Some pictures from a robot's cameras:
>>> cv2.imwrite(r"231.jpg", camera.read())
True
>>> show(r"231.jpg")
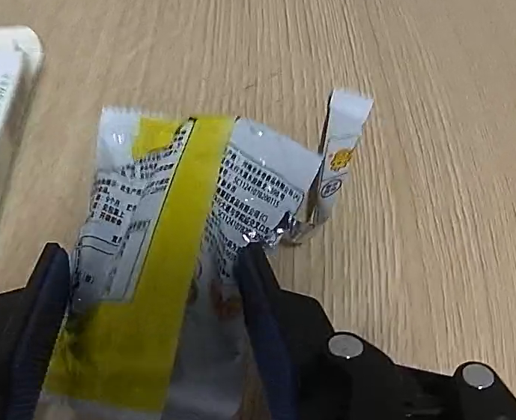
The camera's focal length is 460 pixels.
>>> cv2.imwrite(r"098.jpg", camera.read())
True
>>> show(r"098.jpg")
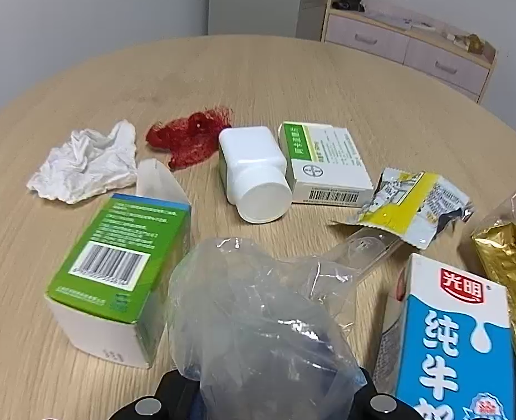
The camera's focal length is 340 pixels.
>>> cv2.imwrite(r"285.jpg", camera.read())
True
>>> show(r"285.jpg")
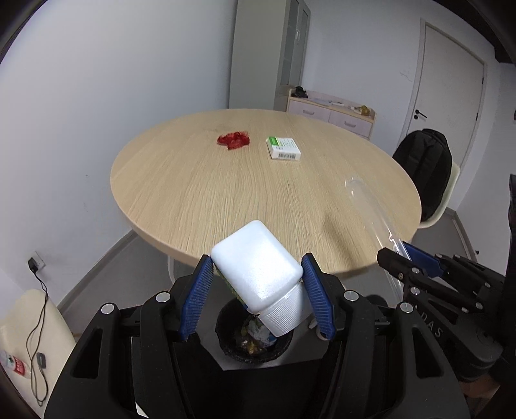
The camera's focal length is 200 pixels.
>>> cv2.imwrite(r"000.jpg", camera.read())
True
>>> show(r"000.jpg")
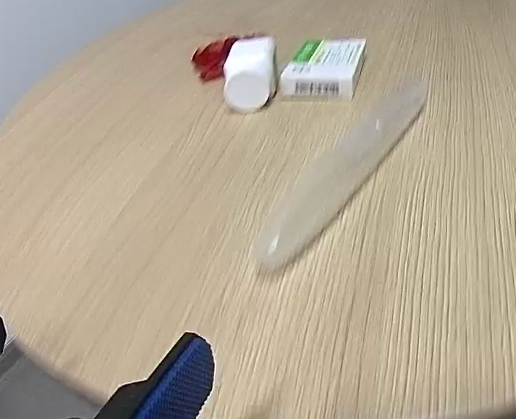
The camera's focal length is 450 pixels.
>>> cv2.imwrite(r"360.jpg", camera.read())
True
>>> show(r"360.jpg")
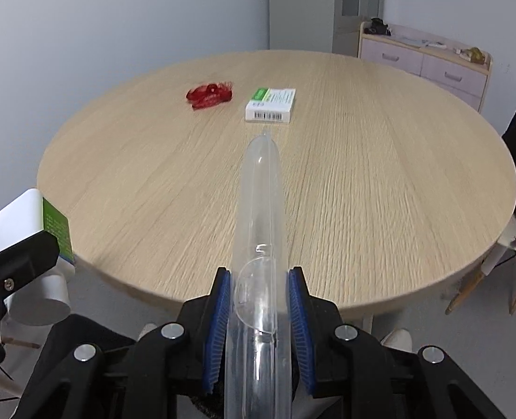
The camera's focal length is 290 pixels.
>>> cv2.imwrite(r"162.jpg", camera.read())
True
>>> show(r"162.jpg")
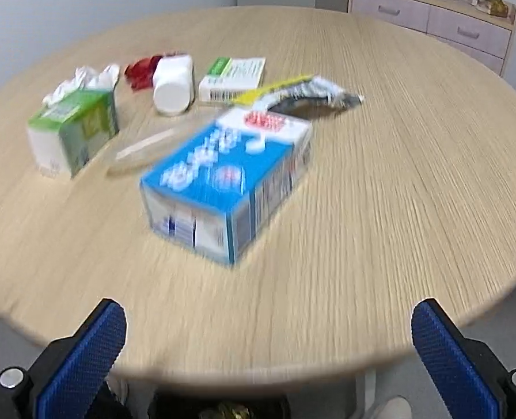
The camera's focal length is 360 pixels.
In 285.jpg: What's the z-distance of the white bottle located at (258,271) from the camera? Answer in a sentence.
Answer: Looking through the camera, the white bottle located at (258,271) is about 4.2 inches away.
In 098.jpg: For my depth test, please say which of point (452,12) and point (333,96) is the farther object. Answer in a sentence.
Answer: Of point (452,12) and point (333,96), the one with the larger depth is point (452,12).
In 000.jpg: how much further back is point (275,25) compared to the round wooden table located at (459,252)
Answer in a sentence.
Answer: Point (275,25) is farther from the camera than the round wooden table located at (459,252) by 13.3 inches.
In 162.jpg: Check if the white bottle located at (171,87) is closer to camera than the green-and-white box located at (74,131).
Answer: No
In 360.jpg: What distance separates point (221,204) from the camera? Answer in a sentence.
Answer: From the lens, point (221,204) is about 10.2 inches away.
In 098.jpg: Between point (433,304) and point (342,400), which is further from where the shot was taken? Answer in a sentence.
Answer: Depth comparison of point (342,400) and point (433,304): the farther is point (433,304).
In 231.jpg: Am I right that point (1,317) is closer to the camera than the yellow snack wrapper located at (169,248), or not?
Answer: Yes
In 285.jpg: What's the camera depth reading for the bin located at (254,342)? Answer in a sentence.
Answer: Relative to the camera, the bin located at (254,342) sits at a depth of 27.3 inches.
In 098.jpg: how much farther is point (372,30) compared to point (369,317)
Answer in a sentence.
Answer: Taking point (369,317) as the reference, point (372,30) is farther away by 45.7 inches.
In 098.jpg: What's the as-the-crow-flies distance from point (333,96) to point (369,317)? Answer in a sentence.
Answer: The actual distance between point (333,96) and point (369,317) is close to 12.8 inches.
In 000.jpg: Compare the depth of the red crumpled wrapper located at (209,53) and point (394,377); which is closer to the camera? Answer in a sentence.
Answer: Depth-wise, of the red crumpled wrapper located at (209,53) and point (394,377), the nearer is point (394,377).
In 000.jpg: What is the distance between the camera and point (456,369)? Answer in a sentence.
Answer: The distance from the camera to point (456,369) comes out to 6.4 inches.
